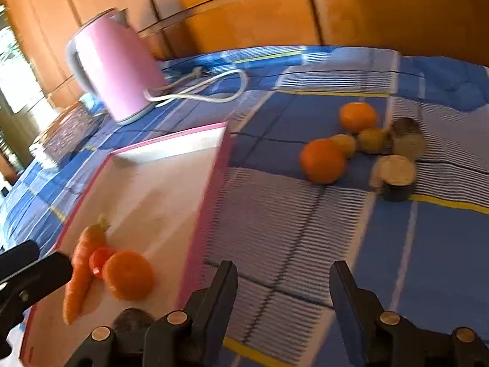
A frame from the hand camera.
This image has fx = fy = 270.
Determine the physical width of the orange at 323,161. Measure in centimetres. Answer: 4 cm
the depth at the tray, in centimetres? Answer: 27 cm
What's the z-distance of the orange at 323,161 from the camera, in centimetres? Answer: 21 cm
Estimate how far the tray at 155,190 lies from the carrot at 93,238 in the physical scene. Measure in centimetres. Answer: 9 cm
